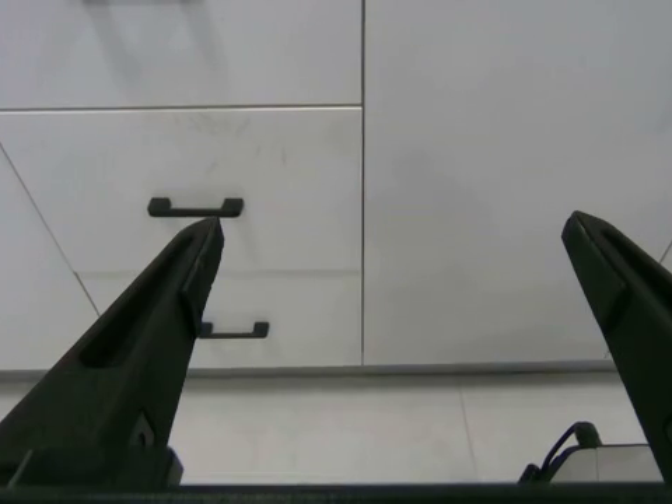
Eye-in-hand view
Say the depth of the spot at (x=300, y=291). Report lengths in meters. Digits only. 0.613
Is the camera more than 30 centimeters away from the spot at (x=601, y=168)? yes
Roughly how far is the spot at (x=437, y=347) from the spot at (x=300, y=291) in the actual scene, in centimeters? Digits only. 23.6
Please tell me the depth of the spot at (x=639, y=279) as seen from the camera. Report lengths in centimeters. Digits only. 10.0
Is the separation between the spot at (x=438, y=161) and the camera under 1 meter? yes
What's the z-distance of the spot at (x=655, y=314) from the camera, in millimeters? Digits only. 90
